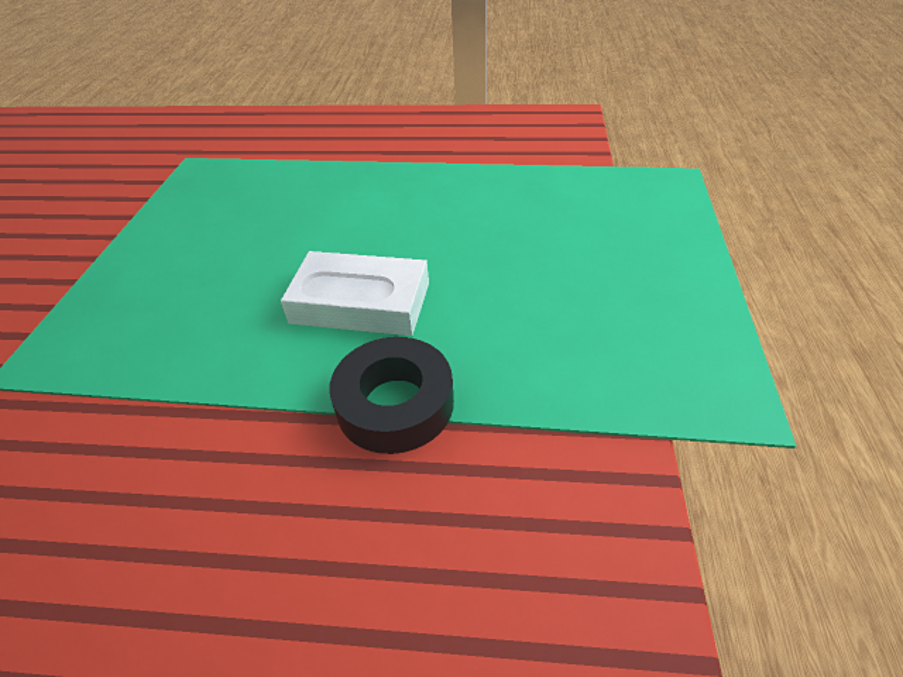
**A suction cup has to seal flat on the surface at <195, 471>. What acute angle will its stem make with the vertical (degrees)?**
0°

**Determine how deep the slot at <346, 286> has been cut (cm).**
0.4 centimetres

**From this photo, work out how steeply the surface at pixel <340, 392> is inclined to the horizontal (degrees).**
0°

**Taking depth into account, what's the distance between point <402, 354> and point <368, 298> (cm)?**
5.5 centimetres

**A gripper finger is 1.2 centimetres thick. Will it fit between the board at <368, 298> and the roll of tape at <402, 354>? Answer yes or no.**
yes

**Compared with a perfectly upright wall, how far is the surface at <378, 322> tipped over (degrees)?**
0°

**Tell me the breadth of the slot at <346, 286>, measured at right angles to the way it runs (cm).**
2.4 centimetres

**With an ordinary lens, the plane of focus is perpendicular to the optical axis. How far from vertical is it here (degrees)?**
46°

